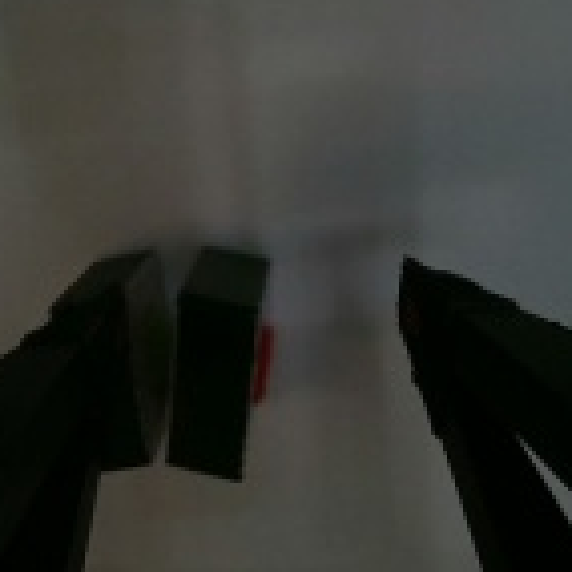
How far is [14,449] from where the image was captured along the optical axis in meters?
0.08

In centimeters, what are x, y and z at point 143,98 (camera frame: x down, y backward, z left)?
(-4.2, -18.3, 4.2)

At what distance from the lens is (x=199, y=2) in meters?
0.18

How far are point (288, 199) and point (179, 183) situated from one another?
0.03 meters

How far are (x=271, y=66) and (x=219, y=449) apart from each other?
83mm

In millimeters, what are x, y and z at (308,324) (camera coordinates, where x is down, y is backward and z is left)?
(8, -194, -6)

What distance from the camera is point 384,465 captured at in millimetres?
202

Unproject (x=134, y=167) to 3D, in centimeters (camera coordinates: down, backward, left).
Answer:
(-2.7, -18.7, 4.6)

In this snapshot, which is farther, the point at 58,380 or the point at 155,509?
the point at 155,509

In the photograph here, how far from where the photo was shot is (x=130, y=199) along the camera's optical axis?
0.619ft

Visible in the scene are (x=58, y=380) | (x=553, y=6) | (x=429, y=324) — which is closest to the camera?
(x=58, y=380)

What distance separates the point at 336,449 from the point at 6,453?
0.439 feet

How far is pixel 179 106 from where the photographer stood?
0.600 ft

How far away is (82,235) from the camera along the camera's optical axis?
0.627 ft

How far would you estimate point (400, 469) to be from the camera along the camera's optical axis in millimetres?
202

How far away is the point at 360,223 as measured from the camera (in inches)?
7.39

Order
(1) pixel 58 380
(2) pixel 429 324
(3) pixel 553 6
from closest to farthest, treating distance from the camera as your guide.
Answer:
(1) pixel 58 380 → (2) pixel 429 324 → (3) pixel 553 6

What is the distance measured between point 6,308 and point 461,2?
0.505 feet

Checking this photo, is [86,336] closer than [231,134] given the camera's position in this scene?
Yes

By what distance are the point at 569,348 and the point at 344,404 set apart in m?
0.10

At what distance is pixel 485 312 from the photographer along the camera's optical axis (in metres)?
0.12

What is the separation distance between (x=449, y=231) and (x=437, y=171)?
14 millimetres
